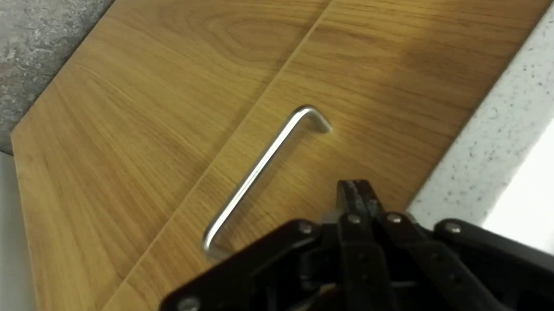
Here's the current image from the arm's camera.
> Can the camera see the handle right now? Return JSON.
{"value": true}
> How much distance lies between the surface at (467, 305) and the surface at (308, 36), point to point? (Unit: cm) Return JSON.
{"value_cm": 25.3}
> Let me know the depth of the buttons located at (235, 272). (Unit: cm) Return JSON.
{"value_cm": null}
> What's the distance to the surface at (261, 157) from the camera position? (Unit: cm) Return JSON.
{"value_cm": 21.8}
